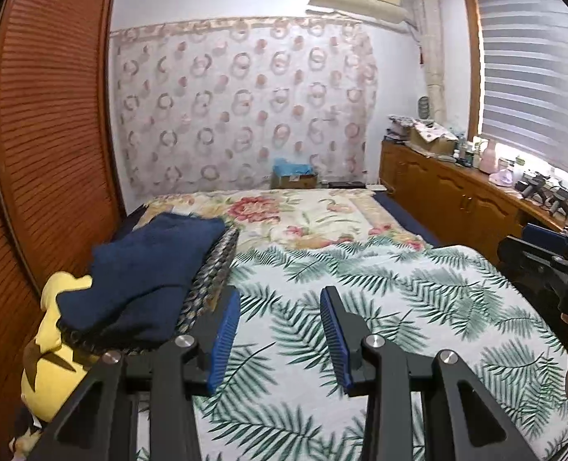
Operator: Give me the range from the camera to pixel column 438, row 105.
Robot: 165.0 cm
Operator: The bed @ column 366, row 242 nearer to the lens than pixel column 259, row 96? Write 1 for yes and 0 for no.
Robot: 1
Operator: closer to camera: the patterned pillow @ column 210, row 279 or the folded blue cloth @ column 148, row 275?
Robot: the folded blue cloth
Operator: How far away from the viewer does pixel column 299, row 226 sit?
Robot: 112.6 cm
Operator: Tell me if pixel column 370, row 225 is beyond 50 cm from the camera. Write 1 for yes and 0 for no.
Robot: 1
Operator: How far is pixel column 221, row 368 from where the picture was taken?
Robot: 7.5 cm
